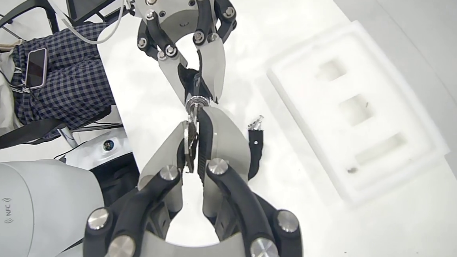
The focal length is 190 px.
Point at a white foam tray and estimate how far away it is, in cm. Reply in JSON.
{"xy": [361, 117], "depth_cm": 35.0}
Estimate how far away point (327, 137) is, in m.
0.355
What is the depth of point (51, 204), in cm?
33.3
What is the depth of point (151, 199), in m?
0.076
